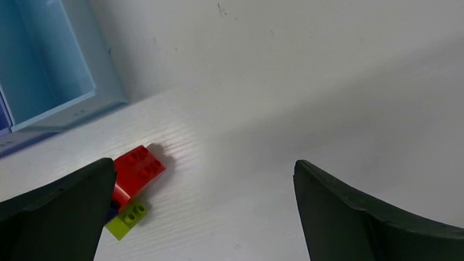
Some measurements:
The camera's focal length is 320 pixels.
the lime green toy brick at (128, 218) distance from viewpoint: 27.3 cm
